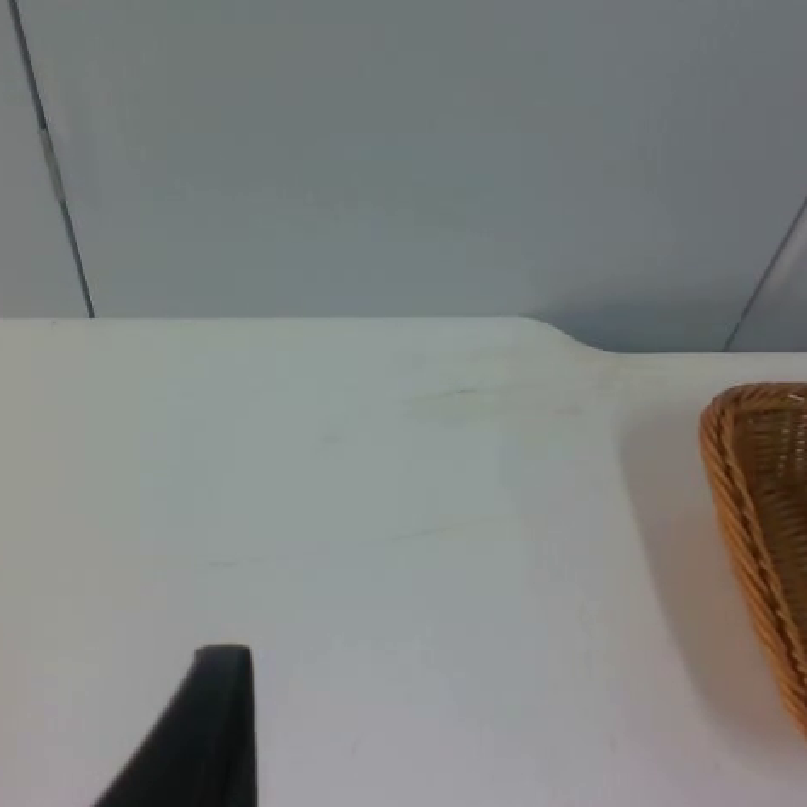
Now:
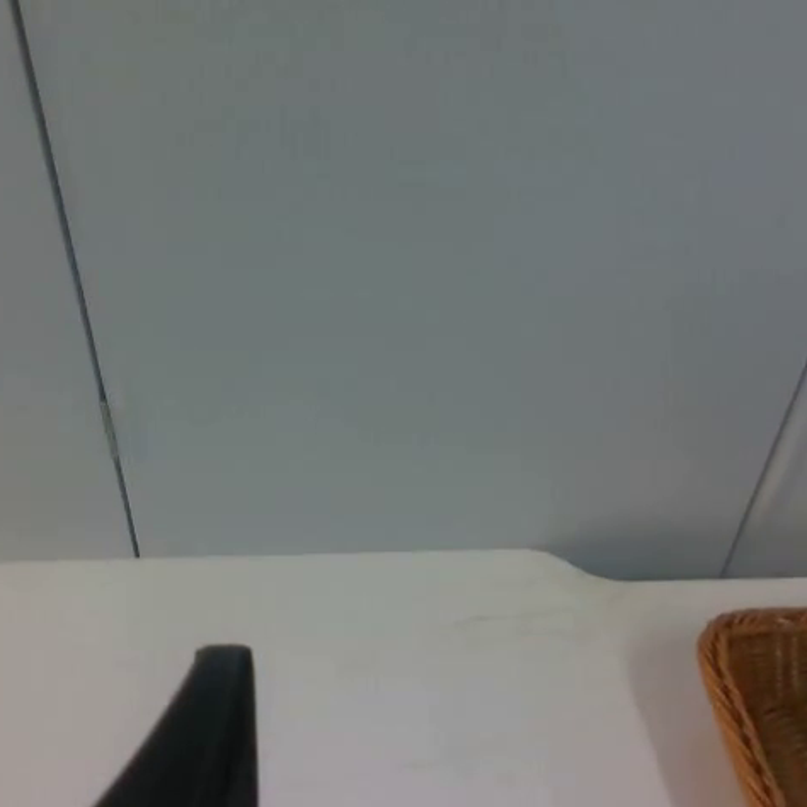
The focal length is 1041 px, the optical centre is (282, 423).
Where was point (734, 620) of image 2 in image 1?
[743, 395]
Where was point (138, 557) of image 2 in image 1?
[92, 317]
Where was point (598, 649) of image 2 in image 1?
[589, 424]
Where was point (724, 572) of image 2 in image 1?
[728, 345]
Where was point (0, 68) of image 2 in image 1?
out of view
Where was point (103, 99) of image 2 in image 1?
out of view
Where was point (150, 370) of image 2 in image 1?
[97, 92]
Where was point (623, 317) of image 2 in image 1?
[660, 41]
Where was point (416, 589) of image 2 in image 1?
[396, 358]
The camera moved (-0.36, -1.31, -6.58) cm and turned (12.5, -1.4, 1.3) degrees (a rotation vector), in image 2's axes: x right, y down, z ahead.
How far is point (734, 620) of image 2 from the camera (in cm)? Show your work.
Same point in image 1: (743, 395)
Lens distortion: small
With the camera's turn undone = (743, 395) rotated by (-12.5, 1.4, -1.3) degrees = (784, 614)
Parallax in x = 784 - 734 = 50 px
Pixels from centre = 784 - 282 = 502 px
Depth = (focal length × move right - pixels from centre × move ahead) / parallax = (1041 × (-0.36) - 502 × (-6.58)) / 50 = (-374.76 - (-3303.16)) / 50 = 2928.4 / 50 = 58.6 cm
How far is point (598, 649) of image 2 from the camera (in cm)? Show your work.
Same point in image 1: (589, 424)
Lens distortion: small
With the camera's turn undone = (589, 424) rotated by (-12.5, 1.4, -1.3) degrees = (627, 648)
Parallax in x = 627 - 598 = 29 px
Pixels from centre = 627 - 282 = 345 px
Depth = (focal length × move right - pixels from centre × move ahead) / parallax = (1041 × (-0.36) - 345 × (-6.58)) / 29 = (-374.76 - (-2270.1)) / 29 = 1895.34 / 29 = 65.4 cm
